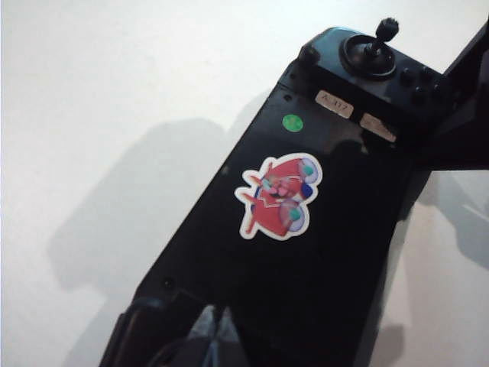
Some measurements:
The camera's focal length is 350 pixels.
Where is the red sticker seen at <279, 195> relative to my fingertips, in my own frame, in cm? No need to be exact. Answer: Roughly 2 centimetres right, 1 centimetre up and 6 centimetres forward.
